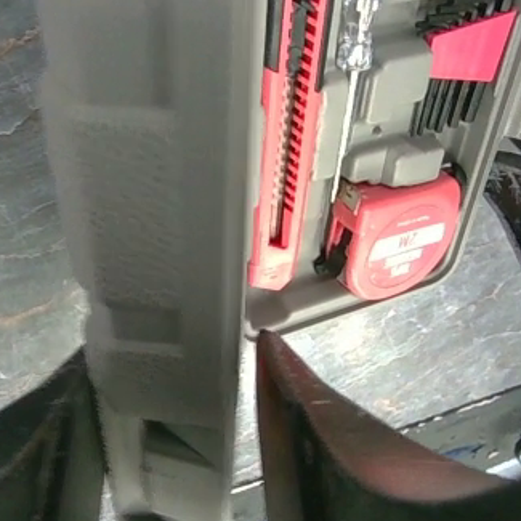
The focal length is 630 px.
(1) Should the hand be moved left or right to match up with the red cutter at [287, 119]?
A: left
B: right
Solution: B
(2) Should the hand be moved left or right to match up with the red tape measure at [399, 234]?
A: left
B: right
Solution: B
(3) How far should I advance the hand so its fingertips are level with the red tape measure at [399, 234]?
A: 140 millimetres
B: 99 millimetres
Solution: B
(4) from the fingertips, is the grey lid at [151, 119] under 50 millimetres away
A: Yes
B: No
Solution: B
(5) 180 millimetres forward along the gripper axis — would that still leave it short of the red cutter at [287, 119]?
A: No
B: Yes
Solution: A
